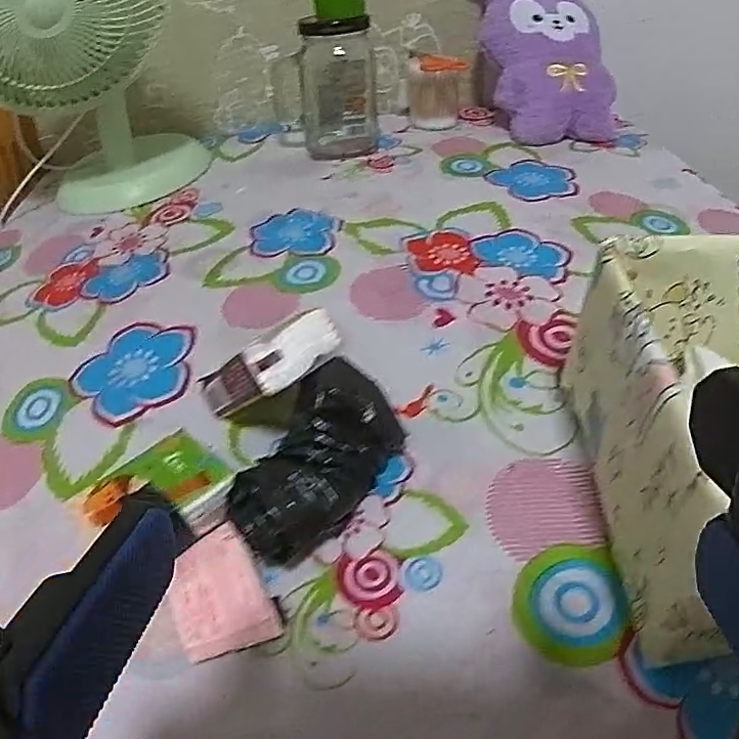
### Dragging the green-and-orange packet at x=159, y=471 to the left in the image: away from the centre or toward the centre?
away from the centre

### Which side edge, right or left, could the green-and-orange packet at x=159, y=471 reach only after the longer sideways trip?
right

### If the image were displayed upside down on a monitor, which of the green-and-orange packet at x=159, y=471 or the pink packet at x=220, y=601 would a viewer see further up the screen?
the pink packet

